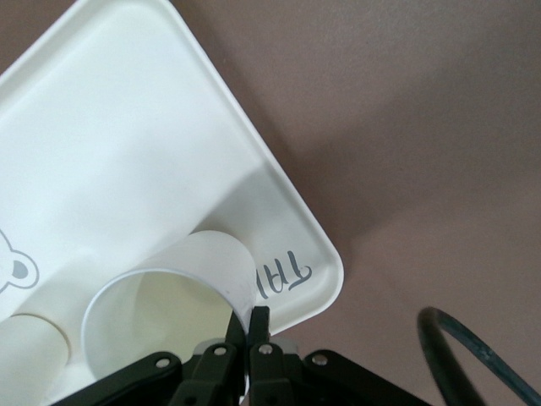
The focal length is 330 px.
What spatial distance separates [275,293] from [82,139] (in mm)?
154

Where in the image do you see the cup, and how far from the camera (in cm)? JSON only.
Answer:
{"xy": [168, 297], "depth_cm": 19.3}

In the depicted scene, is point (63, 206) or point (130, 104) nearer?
point (130, 104)

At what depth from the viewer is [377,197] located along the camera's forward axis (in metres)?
0.195

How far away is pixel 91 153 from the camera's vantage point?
0.652 ft

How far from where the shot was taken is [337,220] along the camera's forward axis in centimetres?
20.2

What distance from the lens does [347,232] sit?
8.04 inches

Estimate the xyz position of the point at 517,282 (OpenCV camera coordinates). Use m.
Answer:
(0.155, 0.049, 0.205)

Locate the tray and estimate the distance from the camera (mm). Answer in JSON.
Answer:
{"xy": [110, 127], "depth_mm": 192}

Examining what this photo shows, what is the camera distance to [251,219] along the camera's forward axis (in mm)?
203

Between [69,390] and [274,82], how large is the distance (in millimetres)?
293

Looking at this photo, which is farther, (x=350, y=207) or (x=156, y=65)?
(x=350, y=207)

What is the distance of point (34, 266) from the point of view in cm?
23.2

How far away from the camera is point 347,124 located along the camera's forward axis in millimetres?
183

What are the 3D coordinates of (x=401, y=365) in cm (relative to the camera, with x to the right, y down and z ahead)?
(9.3, 11.6, 23.4)

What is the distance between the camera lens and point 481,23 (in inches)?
6.36

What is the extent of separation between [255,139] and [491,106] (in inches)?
5.04

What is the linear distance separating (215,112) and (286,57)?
0.049 meters
